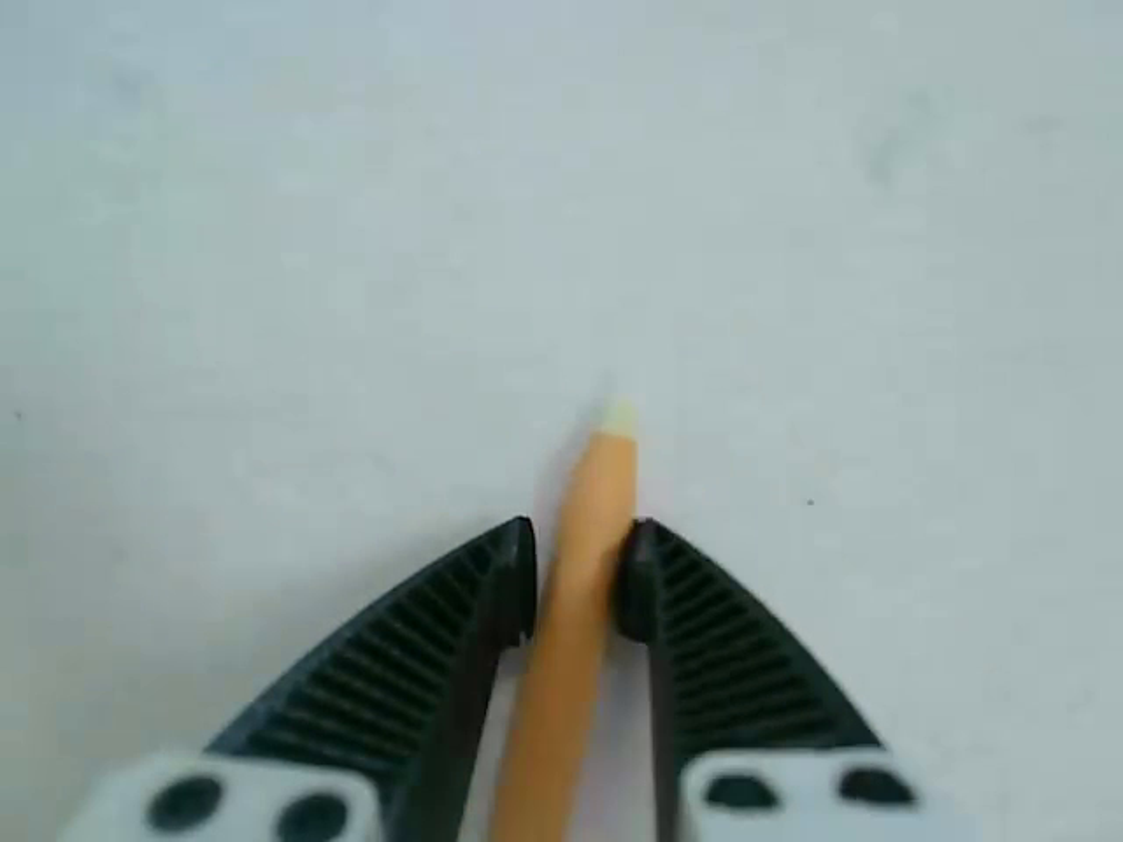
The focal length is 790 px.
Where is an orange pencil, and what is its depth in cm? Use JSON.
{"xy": [588, 528], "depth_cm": 13.7}
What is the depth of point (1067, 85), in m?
0.17
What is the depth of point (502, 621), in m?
0.12
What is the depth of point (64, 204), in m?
0.14
